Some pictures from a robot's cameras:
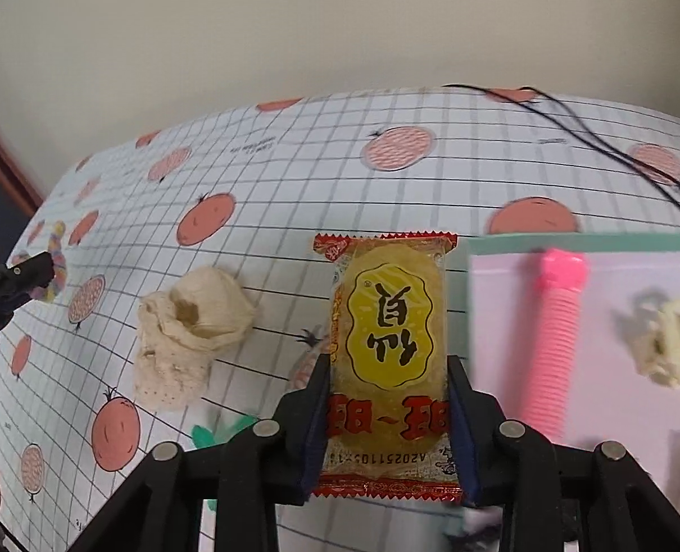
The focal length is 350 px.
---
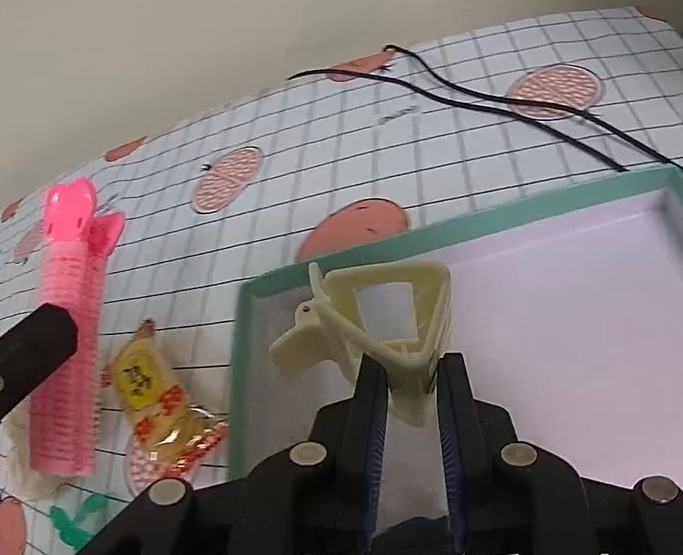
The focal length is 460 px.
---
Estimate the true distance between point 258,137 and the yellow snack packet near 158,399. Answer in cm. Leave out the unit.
23.7
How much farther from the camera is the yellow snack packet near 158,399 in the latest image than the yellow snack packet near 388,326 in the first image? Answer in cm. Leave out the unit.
12.0
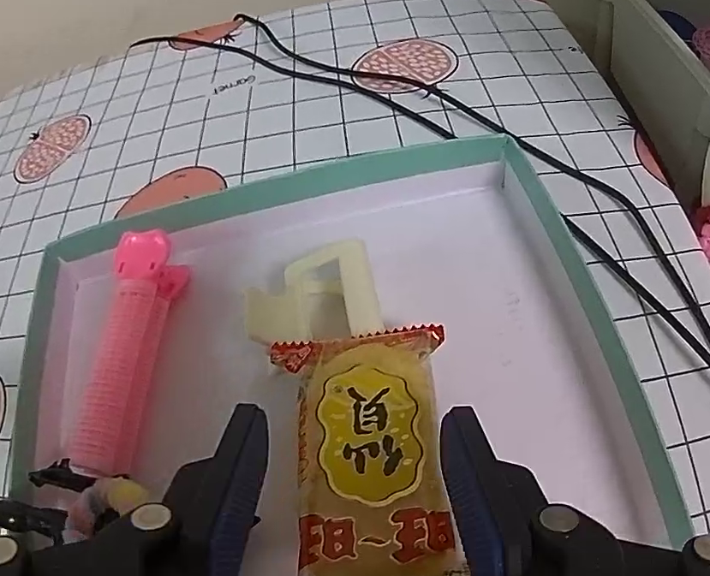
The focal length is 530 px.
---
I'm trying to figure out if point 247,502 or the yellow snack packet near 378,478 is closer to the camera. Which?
point 247,502
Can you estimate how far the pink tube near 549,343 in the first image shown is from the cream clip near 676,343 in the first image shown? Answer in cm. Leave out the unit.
7.8
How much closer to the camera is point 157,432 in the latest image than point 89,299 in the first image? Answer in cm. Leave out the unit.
11.9
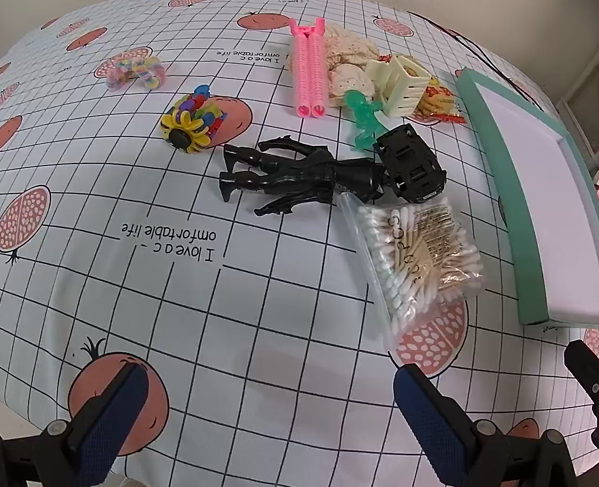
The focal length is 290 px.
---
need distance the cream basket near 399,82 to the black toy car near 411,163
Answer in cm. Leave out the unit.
8.6
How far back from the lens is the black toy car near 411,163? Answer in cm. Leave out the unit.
17.3
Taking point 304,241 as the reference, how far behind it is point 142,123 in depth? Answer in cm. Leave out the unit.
2.8
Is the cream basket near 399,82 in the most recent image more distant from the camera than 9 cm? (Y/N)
Y
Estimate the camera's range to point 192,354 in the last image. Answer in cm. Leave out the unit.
14.3
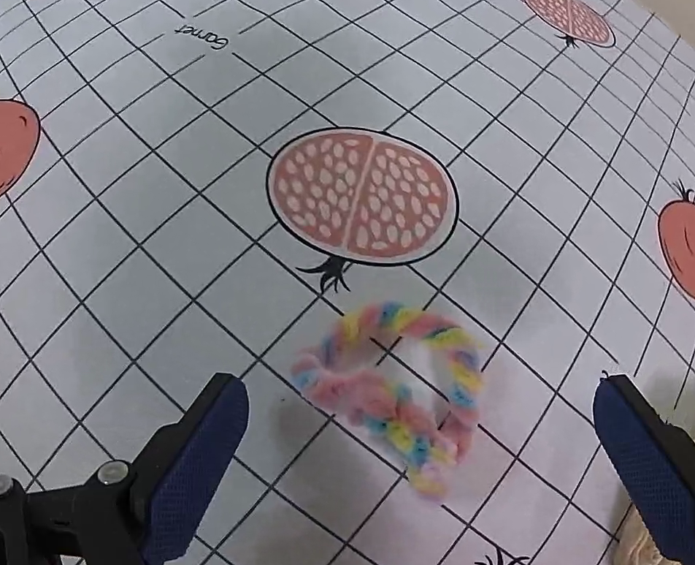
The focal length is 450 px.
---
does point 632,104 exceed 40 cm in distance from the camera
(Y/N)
N
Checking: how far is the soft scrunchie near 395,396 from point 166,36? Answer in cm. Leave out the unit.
18.9
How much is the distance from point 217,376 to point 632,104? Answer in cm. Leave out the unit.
26.2
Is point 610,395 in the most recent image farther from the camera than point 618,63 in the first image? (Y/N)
N
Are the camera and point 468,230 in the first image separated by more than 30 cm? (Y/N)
N
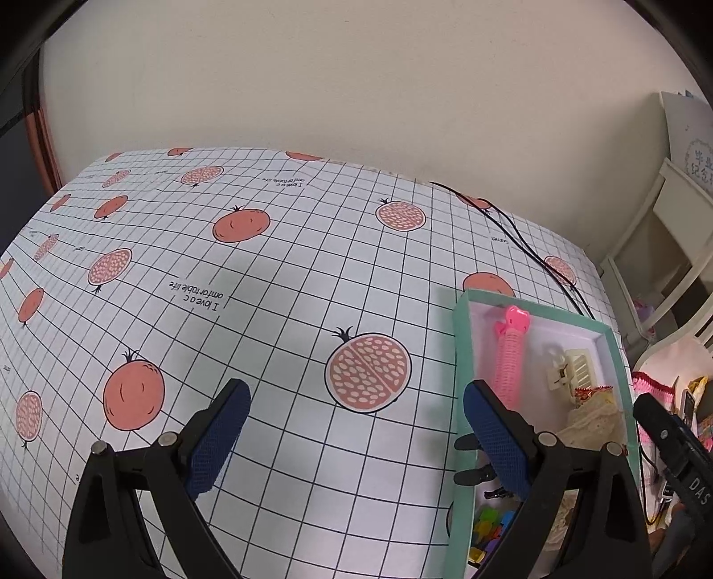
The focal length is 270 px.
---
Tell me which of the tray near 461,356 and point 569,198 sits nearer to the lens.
tray near 461,356
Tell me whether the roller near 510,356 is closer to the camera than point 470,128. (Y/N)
Y
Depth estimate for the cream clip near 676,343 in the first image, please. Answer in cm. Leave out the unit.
11.3
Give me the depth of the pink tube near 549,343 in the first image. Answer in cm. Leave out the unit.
14.5
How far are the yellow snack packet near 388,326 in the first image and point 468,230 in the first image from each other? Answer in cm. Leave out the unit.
14.8
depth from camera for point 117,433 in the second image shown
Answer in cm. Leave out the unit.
26.2
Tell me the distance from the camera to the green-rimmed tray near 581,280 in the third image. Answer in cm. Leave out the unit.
18.6
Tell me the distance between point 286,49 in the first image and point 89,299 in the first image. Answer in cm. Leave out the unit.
40.1
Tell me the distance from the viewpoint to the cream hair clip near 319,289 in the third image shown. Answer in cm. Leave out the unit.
19.6
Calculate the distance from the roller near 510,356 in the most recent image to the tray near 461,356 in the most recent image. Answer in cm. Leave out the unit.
4.3
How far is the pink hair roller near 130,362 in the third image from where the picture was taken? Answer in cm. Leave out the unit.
19.5
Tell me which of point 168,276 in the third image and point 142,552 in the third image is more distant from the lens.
point 168,276 in the third image
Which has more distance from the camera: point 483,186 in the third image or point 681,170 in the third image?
point 681,170 in the third image
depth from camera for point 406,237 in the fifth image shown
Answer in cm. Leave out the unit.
16.2
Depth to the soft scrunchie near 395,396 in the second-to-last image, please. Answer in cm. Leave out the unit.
14.1
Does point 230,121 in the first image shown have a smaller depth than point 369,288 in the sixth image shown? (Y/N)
N
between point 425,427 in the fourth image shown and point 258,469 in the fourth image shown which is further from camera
point 258,469 in the fourth image shown
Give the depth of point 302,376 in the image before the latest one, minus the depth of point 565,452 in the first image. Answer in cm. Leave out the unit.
7.6
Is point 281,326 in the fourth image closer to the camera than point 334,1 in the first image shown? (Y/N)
Y
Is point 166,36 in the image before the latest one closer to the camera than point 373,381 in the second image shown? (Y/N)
N
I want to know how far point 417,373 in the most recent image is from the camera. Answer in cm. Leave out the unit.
20.9
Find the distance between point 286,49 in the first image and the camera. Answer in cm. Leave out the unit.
40.0
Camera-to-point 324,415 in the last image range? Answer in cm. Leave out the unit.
18.0
